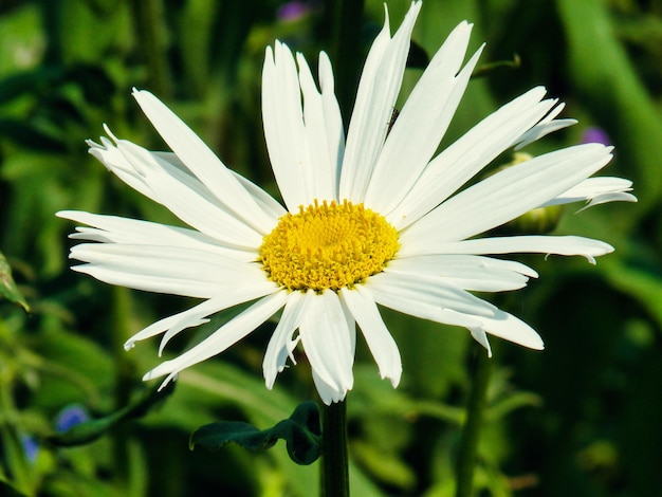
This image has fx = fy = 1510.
i need the depth for the green leaf seen at (265, 439)
Answer in inches. Answer in a sentence. -> I'd say 9.3 inches.
What is the distance between the camera and the flower disc florets seen at (328, 246) (inches)? Tell me briefly. -> 10.3 inches from the camera.
Depth estimate for the white petal seen at (507, 195), please. Answer in inches. Tell me briefly. -> 9.8 inches.
How far does the camera sit from the spot at pixel (144, 20) (inches)? Tell me briefly. -> Roughly 14.4 inches from the viewpoint.
I need to know if the spot at pixel (83, 117) is closer than 30 inches to the camera. Return a boolean. -> true
So how far away from us is the spot at pixel (39, 168) in this picture (inches)? Answer in a sentence. -> The depth is 15.2 inches.
Quick one: depth of the spot at pixel (441, 19) (inches)? Tell me briefly. -> 13.3 inches from the camera.
Measure the flower disc florets seen at (328, 246) to the green leaf seen at (265, 439), straight line. Answer in inches. Answer in a sentence. -> It's about 1.6 inches.
